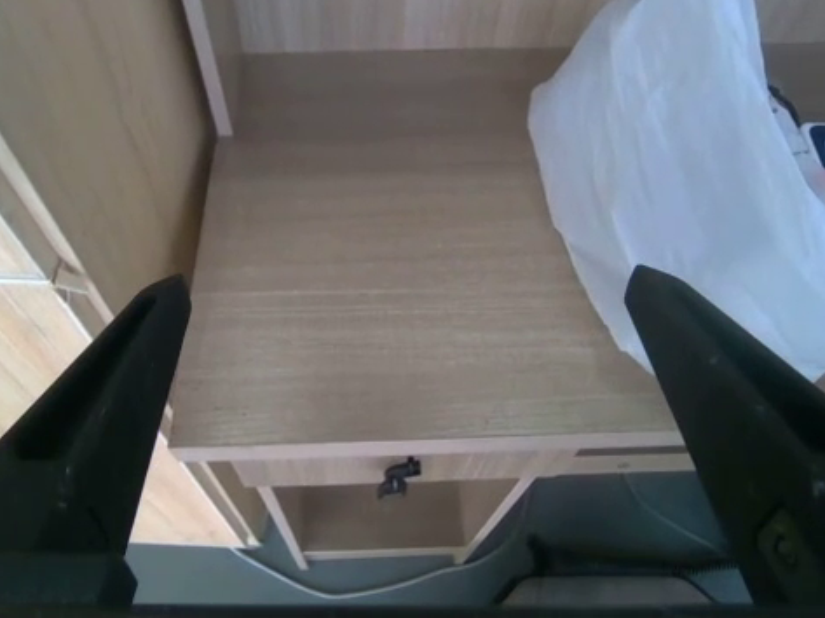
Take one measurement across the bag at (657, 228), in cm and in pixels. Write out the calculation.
Physical size ~ 15.6 cm
Edges: (577, 268), (794, 162)
Size in pixels = sqrt((794 - 577)**2 + (268 - 162)**2) = 242 px
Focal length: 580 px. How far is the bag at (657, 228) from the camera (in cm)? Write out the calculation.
Depth = focal length * physical size / size in pixels = 580 * 15.6 / 242 = 37.4 cm
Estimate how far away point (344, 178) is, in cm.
52.3
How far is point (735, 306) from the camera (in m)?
0.35
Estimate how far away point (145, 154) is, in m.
0.43
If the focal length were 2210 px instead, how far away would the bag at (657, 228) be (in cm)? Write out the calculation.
Depth = focal length * physical size / size in pixels = 2210 * 15.6 / 242 = 142.5 cm
